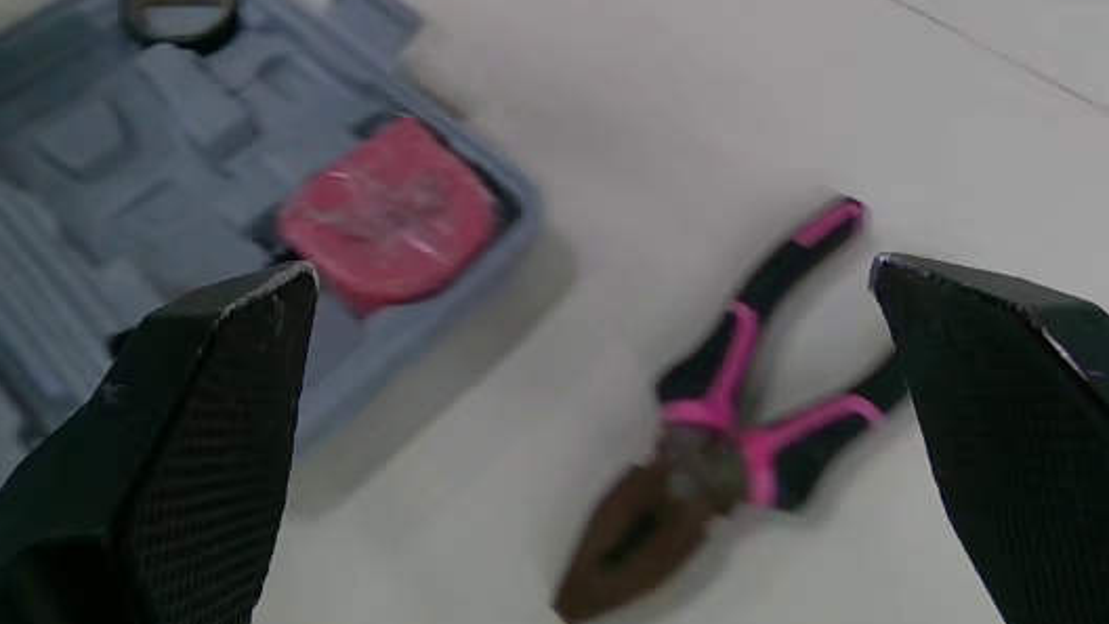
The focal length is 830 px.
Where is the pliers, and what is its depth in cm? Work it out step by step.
Location: (715, 465)
Edges: (667, 369), (808, 499)
Span in pixels = √((808 - 667)² + (499 - 369)²) = 192 px
Physical span ≈ 4.9 cm
Distance = focal length × physical span / span in pixels = 830 × 4.9 / 192 = 21.2 cm
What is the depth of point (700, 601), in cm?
20.6
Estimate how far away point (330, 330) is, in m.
0.242
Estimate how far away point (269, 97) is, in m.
0.290
